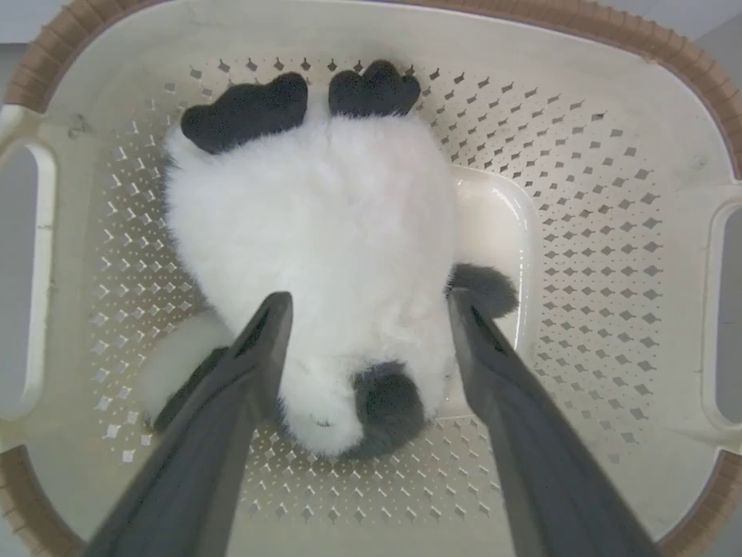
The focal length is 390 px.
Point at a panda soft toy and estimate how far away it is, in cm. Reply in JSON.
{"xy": [310, 186], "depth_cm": 16.4}
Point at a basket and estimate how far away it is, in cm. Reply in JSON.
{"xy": [589, 117], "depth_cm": 21.3}
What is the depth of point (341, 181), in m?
0.166
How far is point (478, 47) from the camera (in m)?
0.174
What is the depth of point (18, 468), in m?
0.123
